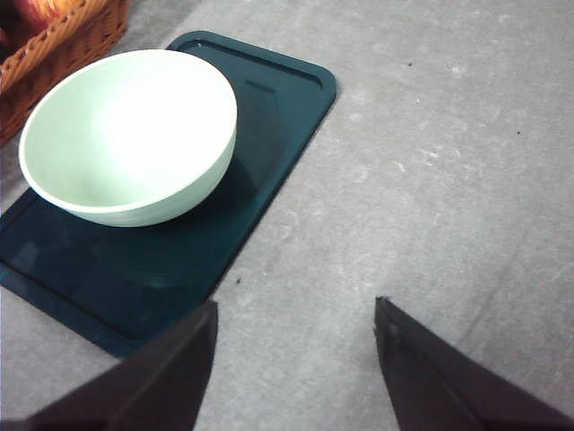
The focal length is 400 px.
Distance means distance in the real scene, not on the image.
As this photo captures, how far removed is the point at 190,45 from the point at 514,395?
37.8cm

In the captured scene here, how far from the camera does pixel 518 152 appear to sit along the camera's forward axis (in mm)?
301

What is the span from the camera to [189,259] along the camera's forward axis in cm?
26.6

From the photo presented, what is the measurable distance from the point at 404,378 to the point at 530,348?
6.98 inches

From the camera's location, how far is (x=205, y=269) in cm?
26.1

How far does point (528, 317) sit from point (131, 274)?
24.6 cm

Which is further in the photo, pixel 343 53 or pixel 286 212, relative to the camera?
pixel 343 53

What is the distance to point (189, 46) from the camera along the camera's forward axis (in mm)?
373

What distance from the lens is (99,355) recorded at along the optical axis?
24.2cm

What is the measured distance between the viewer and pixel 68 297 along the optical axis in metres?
0.26

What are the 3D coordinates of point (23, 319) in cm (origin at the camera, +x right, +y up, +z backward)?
(-17.0, -6.6, -25.5)

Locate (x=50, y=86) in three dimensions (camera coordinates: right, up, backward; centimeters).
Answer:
(-20.0, 10.5, -33.4)

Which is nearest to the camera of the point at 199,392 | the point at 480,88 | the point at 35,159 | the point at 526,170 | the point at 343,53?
the point at 199,392

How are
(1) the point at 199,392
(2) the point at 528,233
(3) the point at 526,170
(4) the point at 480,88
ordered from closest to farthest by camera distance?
(1) the point at 199,392, (2) the point at 528,233, (3) the point at 526,170, (4) the point at 480,88

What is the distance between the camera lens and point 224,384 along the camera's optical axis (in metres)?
0.23

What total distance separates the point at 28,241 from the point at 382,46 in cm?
32.3

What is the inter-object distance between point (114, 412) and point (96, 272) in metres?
0.22

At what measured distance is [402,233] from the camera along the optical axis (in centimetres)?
27.3

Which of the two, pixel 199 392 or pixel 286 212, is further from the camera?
pixel 286 212

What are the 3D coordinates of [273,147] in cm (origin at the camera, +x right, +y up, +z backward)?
(-1.6, 5.1, -31.0)

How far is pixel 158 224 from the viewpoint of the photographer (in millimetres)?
281

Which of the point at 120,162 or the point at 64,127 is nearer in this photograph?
the point at 64,127

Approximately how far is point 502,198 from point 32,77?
0.36 m
